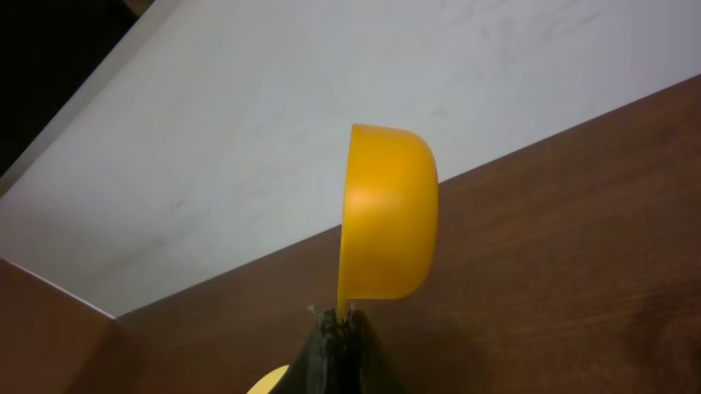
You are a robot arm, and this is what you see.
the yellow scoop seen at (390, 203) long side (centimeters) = 4.9
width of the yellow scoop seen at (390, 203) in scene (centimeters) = 2.6
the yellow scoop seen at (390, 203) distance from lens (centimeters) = 9.2
